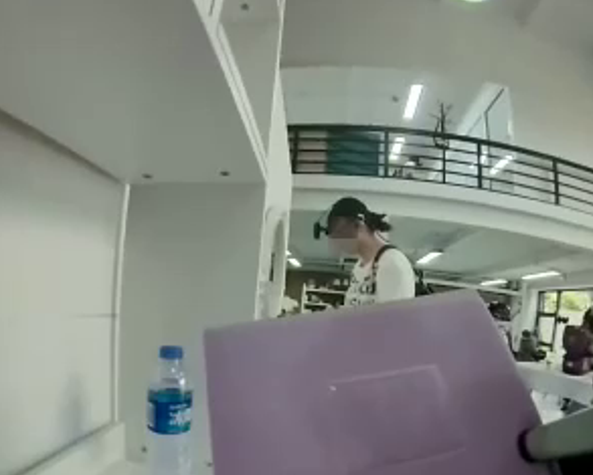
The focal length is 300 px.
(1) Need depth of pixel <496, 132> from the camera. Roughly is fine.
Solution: 452 centimetres
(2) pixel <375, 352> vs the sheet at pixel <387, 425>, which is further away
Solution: Pixel <375, 352>
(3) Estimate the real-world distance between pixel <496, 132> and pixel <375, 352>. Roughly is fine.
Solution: 555 centimetres
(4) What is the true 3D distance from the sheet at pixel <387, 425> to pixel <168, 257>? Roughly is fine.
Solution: 42 centimetres
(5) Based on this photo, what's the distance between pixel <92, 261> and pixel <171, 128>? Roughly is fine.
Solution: 25 centimetres
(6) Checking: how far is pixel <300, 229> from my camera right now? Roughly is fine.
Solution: 472 centimetres
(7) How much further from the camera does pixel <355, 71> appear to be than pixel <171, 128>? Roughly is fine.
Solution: 434 centimetres
